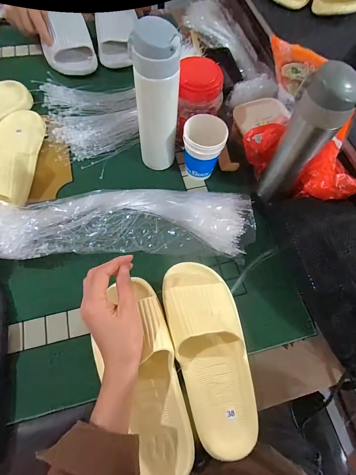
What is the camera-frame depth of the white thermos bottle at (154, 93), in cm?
41.6
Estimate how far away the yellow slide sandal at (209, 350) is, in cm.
34.4
